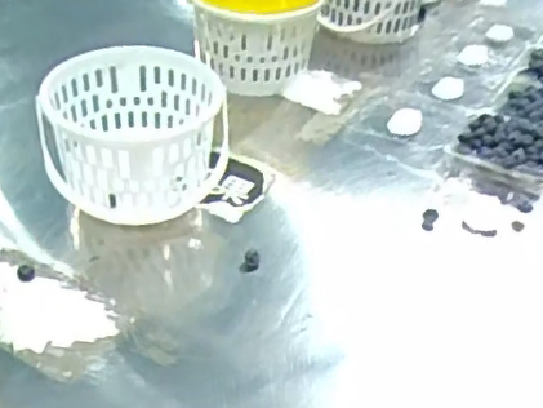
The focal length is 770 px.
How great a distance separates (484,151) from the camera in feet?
3.012

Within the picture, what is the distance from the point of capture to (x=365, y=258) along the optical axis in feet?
2.919

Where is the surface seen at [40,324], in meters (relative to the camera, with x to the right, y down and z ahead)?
(-0.212, 0.111, 0.708)

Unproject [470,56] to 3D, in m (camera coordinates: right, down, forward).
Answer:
(0.296, -0.220, 1.151)

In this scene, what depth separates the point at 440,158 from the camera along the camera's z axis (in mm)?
922

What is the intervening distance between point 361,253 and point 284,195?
0.368 ft

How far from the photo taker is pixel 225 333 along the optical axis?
2.248ft

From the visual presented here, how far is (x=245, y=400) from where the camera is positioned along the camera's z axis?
62.7cm

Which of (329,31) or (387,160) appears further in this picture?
(329,31)

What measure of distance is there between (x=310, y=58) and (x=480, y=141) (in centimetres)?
36.6

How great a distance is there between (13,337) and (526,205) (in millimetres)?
563

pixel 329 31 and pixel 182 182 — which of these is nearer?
pixel 182 182

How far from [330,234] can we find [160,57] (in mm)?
287

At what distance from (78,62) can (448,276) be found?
494 mm

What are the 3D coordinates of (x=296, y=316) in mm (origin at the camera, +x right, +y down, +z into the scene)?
(23, 104, 712)

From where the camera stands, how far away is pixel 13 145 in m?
1.099

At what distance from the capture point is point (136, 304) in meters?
0.922

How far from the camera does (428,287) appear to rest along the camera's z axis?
35.24 inches

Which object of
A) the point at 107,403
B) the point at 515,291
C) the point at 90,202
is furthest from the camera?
the point at 515,291

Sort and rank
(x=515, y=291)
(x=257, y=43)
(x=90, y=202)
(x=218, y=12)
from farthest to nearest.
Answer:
(x=257, y=43) → (x=218, y=12) → (x=515, y=291) → (x=90, y=202)

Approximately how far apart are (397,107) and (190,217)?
13.49 inches

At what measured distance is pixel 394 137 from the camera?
963 mm

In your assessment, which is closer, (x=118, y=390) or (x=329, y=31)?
(x=118, y=390)
